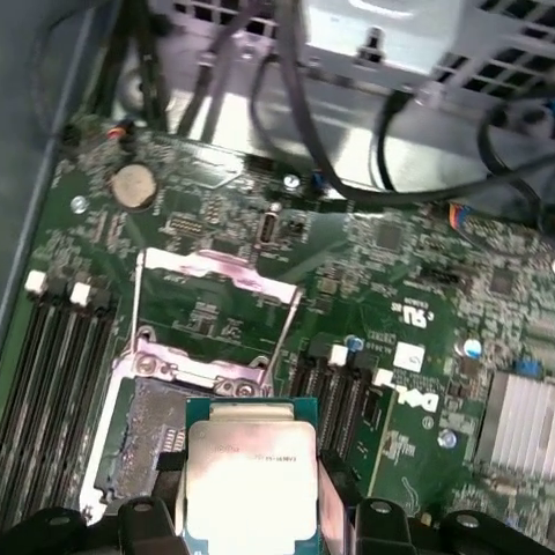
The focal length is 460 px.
<question>what depth is the coin battery at (x=133, y=186) at</question>
<answer>Roughly 212 millimeters.</answer>
<question>Determine the physical width of the coin battery at (x=133, y=186).</question>
<answer>Roughly 20 millimeters.</answer>
<question>What's the camera's distance to the cpu cover at (x=219, y=266)?</question>
<answer>Roughly 213 millimeters.</answer>
<question>what is distance of the silver heatsink at (x=540, y=422) to the camera</question>
<answer>Roughly 204 millimeters.</answer>
